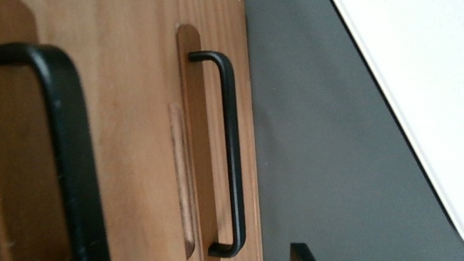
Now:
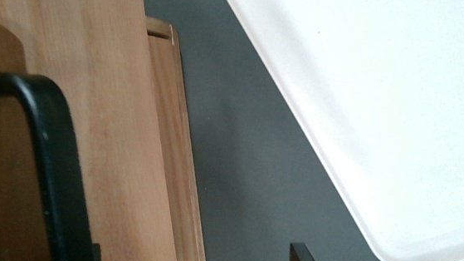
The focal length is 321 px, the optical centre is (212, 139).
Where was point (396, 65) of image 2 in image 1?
out of view
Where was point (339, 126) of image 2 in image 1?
[432, 99]
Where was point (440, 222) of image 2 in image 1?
out of view
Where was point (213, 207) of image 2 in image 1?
[274, 183]
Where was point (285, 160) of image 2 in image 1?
[362, 135]
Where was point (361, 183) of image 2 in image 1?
[452, 162]
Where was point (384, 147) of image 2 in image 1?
out of view
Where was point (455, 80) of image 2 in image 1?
out of view
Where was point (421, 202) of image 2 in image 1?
out of view
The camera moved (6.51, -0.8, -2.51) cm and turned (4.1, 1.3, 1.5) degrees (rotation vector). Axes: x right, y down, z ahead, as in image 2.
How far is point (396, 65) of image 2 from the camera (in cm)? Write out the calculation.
Match in image 1: out of view, so can't triangulate
Depth by eye: about 29.0 cm
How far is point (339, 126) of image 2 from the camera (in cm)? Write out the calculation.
Match in image 1: (432, 99)
Lens distortion: small
Without the rotation = (432, 99) rotated by (-4.1, -1.3, -1.5) degrees = (419, 117)
Disparity in x = 419 - 339 = 80 px
Pixels from centre = 419 - 212 = 207 px
Depth = (focal length * move right - pixels from centre * move ahead) / disparity = (321 * 6.51 - 207 * (-2.51)) / 80 = (2089.71 - (-519.57)) / 80 = 2609.28 / 80 = 32.6 cm
